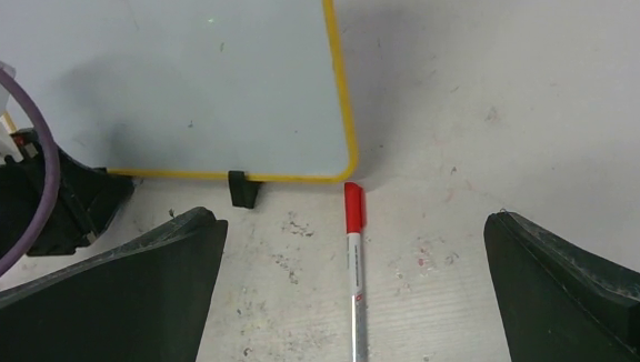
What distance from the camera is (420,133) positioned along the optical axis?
0.388 metres

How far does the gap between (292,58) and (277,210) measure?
0.135m

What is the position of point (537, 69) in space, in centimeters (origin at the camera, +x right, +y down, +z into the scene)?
(17.5, -9.0, 37.0)

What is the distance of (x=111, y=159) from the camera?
17.52 inches

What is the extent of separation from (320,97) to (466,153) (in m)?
0.122

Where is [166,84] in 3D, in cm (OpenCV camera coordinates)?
(-11.8, -7.5, 38.2)

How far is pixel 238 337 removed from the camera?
38.5 cm

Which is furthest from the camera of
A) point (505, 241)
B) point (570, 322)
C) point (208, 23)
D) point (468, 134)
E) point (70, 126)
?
point (70, 126)

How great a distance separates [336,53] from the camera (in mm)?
326

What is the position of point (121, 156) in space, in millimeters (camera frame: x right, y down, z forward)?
(-173, -23, 439)

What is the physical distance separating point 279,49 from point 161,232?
239 mm

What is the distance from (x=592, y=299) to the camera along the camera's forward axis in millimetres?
78

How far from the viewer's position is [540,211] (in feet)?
1.091

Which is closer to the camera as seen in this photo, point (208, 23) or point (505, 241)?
point (505, 241)

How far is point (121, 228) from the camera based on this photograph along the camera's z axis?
0.465 meters

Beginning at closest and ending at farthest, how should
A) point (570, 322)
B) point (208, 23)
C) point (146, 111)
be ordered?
point (570, 322), point (208, 23), point (146, 111)

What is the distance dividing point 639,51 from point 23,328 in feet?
1.359

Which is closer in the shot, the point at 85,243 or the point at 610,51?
the point at 610,51

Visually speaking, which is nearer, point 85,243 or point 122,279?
point 122,279

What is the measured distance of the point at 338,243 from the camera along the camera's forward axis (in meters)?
0.381

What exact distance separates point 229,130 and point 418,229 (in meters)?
0.165

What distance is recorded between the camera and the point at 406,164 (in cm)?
38.3

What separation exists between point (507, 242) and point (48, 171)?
0.326 m
